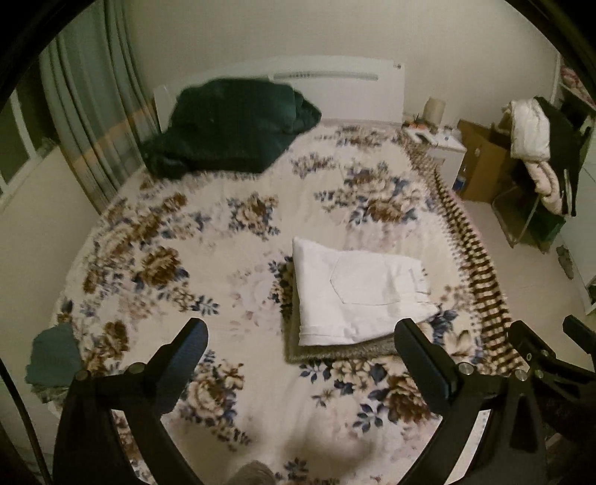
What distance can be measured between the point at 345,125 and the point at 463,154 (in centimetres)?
93.7

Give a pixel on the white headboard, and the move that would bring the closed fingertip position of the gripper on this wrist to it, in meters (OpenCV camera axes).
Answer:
(335,89), offset (0.241, -1.127, 1.113)

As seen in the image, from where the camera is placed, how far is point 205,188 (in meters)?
0.90

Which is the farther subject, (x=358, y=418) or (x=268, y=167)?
(x=268, y=167)

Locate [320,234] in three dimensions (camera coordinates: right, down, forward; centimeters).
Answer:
(6.7, -5.5, 71.1)

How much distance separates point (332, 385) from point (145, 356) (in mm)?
492

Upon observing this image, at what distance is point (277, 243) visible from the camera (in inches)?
27.29

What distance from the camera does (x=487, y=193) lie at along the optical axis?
1458mm

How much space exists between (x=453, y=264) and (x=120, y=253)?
3.861ft

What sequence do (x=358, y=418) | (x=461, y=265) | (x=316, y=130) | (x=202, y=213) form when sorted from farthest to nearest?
(x=316, y=130)
(x=202, y=213)
(x=461, y=265)
(x=358, y=418)

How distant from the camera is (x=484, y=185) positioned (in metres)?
1.40

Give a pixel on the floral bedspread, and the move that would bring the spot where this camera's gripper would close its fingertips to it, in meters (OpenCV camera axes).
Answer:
(193,268), offset (-0.324, 0.016, 0.517)

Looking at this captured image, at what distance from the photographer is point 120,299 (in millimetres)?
576

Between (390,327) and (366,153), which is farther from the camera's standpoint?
(366,153)

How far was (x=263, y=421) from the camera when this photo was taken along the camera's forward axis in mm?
391

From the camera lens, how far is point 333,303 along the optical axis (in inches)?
17.31

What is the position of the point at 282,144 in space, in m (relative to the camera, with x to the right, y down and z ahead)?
(-0.087, -0.541, 1.064)

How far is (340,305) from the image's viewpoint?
1.433ft

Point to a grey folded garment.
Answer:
(335, 349)

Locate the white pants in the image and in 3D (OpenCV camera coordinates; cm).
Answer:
(354,294), at (11.1, 8.6, 45.4)

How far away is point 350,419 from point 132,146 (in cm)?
189.7

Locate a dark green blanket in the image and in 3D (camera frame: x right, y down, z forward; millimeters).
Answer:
(230, 126), at (-332, -605, 953)
